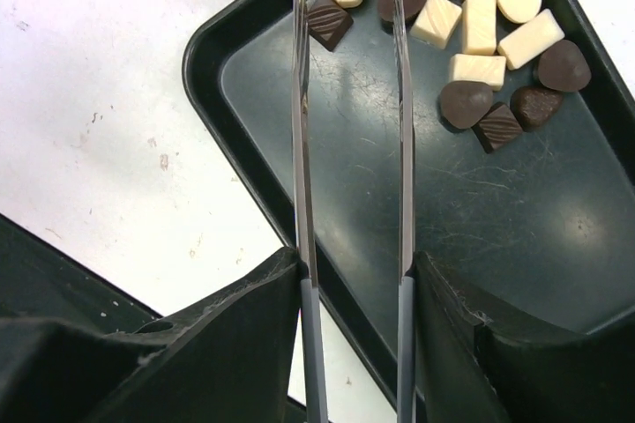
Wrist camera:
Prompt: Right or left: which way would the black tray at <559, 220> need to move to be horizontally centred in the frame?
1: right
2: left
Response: 2

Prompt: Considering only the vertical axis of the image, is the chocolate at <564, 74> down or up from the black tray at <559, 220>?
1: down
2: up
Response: 2

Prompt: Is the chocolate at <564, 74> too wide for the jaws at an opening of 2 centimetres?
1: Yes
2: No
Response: 1

